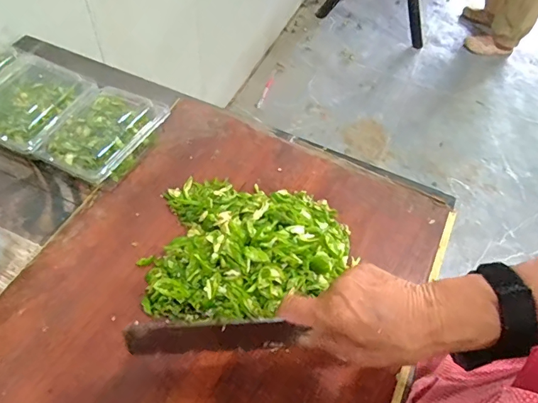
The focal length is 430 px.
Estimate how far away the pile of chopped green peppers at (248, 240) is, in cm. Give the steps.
Opposite edges: (136, 262), (359, 261)
Real span ≈ 24.2 cm
Span in pixels = sqrt((359 - 136)^2 + (262 - 261)^2) = 223 px
Depth = focal length * real span / span in pixels = 430 * 24.2 / 223 = 46.7 cm
